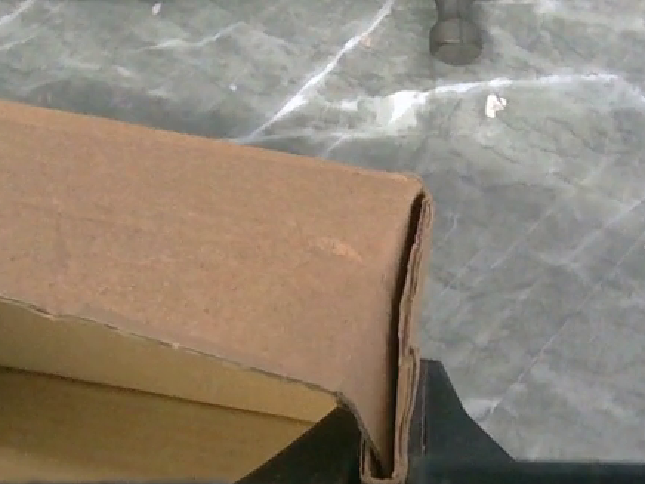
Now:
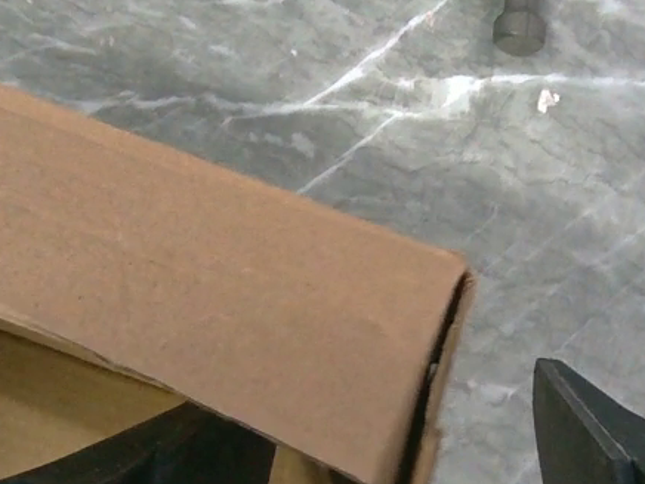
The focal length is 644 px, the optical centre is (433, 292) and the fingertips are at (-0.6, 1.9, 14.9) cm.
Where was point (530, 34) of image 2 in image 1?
[465, 40]
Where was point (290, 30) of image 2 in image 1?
[227, 66]
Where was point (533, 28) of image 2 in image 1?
[468, 34]
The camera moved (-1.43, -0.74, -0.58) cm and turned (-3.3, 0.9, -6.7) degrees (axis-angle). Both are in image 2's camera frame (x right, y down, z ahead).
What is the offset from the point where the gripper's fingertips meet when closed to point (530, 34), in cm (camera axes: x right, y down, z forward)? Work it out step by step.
Same point in image 1: (465, 40)
Lens distortion: small
Corrected for the turn = (465, 40) rotated by (3.3, -0.9, 6.7) degrees = (488, 2)
Parallax in x = 488 - 530 = -42 px
Pixels from centre = 488 - 433 = 55 px
Depth = (focal length · move right - pixels from centre · move ahead) / parallax = (644 · (-1.43) - 55 · (-0.58)) / (-42) = (-920.92 - (-31.9)) / (-42) = -889.02 / (-42) = 21.2 cm
Right of the camera = (x - centre x) · depth / focal length = (530 - 433) · 21.2 / 644 = 3.2 cm
Down from the camera = (y - centre y) · depth / focal length = (34 - 292) · 21.2 / 644 = -8.5 cm
From the fingertips = (right, down, depth) - fingertips = (3.2, -8.5, 21.2) - (-0.6, 1.9, 14.9) = (3.8, -10.4, 6.3) cm
Would the fingertips close on that exact spot? no
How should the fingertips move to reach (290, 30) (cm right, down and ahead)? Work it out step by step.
Same point in image 1: (227, 66)
Lens distortion: small
Corrected for the turn = (227, 66) rotated by (3.3, -0.9, 6.7) degrees = (242, -2)
Parallax in x = 242 - 290 = -48 px
Pixels from centre = 242 - 433 = -191 px
Depth = (focal length · move right - pixels from centre · move ahead) / parallax = (644 · (-1.43) - (-191) · (-0.58)) / (-48) = (-920.92 - 110.78) / (-48) = -1031.7 / (-48) = 21.5 cm
Right of the camera = (x - centre x) · depth / focal length = (290 - 433) · 21.5 / 644 = -4.8 cm
Down from the camera = (y - centre y) · depth / focal length = (30 - 292) · 21.5 / 644 = -8.7 cm
From the fingertips = (right, down, depth) - fingertips = (-4.8, -8.7, 21.5) - (-0.6, 1.9, 14.9) = (-4.2, -10.6, 6.6) cm
Would the fingertips close on that exact spot? no
